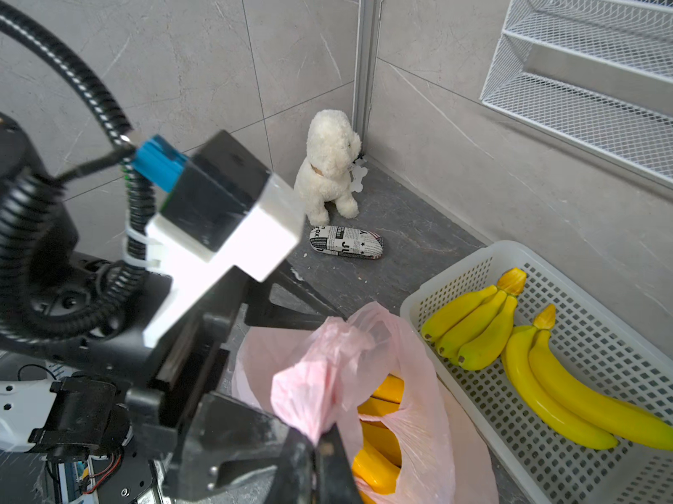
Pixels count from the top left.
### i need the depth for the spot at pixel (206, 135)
55.7 centimeters

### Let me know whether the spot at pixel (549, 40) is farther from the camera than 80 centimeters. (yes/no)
No

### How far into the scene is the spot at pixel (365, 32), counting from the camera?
64.3 centimeters

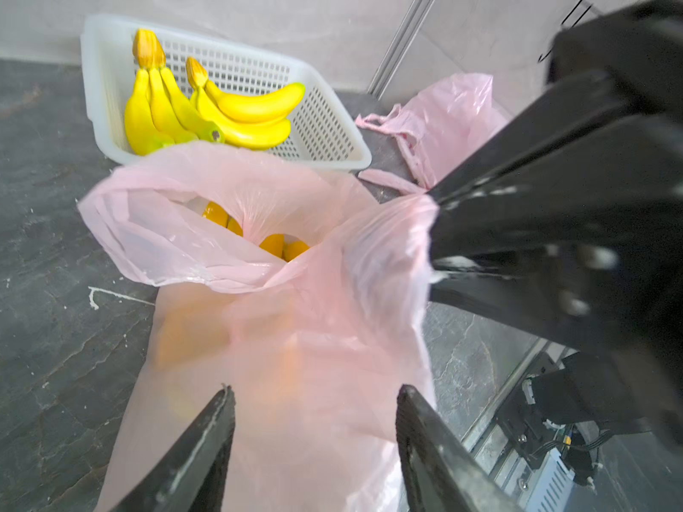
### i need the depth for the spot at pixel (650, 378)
8.0 centimeters

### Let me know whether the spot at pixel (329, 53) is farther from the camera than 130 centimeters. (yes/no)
No

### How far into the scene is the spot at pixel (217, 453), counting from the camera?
7.5 centimeters

